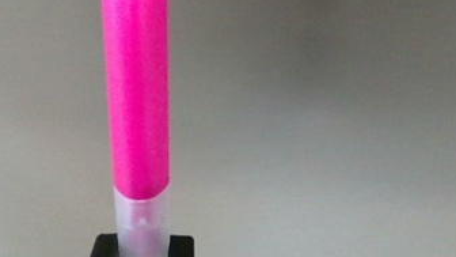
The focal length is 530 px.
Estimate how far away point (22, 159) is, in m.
0.359
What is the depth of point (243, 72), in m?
0.278
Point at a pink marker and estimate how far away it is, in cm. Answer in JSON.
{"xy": [133, 7], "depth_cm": 11.0}
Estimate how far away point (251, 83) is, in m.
0.280
